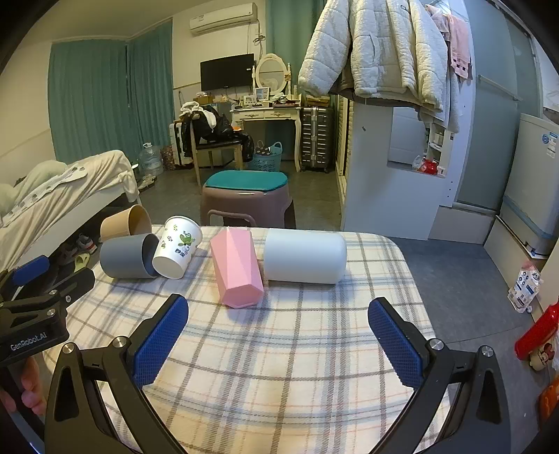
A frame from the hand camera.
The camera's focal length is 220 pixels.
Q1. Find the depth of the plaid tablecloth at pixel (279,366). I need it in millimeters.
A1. Roughly 196 mm from the viewpoint.

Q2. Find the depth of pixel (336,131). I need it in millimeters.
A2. Roughly 2041 mm from the viewpoint.

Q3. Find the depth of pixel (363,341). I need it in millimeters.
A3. Roughly 214 mm from the viewpoint.

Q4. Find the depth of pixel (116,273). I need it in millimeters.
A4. Roughly 276 mm from the viewpoint.

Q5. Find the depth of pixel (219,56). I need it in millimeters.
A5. Roughly 1968 mm from the viewpoint.

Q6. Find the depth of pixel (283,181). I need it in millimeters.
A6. Roughly 748 mm from the viewpoint.

